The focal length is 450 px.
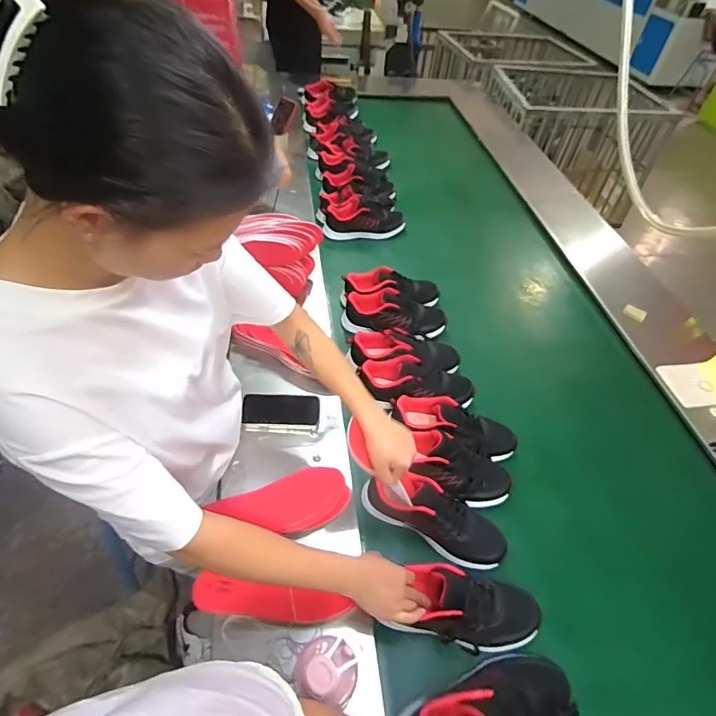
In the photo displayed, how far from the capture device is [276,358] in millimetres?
1015

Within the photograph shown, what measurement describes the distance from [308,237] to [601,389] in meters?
0.852

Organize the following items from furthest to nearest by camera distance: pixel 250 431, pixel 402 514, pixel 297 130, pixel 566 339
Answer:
pixel 297 130 → pixel 566 339 → pixel 250 431 → pixel 402 514

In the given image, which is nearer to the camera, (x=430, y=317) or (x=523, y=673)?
(x=523, y=673)

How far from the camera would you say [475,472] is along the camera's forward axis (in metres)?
0.839

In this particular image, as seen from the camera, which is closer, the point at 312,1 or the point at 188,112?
the point at 188,112

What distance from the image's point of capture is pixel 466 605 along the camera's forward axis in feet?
2.163

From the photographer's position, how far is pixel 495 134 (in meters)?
2.093

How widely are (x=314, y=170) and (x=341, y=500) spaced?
1328 mm

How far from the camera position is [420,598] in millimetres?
694

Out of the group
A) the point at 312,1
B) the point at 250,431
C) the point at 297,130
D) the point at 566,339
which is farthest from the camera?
the point at 312,1

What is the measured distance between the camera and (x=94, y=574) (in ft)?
4.389

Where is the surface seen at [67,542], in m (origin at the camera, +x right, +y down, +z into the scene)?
(-0.856, 0.543, 1.312)

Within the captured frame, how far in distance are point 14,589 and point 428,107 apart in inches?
95.48

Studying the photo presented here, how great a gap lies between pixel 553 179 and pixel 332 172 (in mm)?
935

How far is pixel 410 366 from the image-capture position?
933 mm

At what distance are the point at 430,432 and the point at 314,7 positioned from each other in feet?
7.950

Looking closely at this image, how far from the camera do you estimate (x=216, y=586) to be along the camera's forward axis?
67.9 cm

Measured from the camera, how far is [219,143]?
34.0 centimetres

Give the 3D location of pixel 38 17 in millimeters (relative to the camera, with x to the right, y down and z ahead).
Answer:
(-214, -228, 299)

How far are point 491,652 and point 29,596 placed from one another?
124.1 centimetres

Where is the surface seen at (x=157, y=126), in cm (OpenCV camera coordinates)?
(-14.6, -16.8, 32.5)
